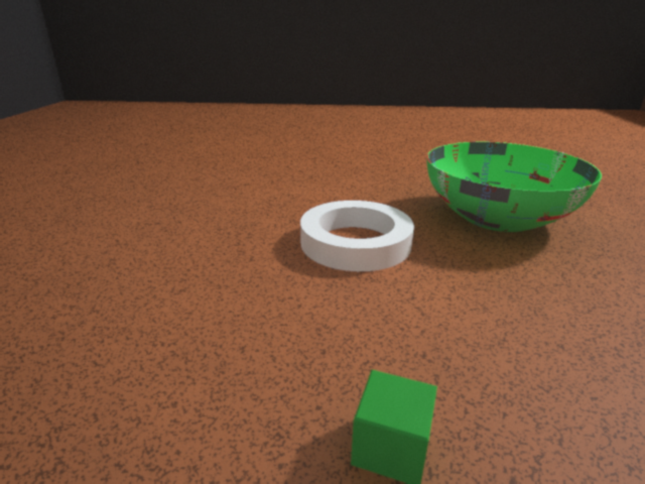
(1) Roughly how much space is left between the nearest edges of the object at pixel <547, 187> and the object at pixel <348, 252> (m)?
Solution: 0.048
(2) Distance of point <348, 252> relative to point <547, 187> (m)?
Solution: 0.288
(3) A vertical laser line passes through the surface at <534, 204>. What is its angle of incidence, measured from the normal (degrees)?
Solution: 75
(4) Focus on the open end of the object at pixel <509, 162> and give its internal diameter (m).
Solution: 0.173
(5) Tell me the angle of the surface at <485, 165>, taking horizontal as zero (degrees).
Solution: 59
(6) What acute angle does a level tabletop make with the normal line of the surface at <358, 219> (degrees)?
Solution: 0
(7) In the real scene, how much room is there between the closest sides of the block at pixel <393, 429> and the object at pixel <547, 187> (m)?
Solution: 0.241
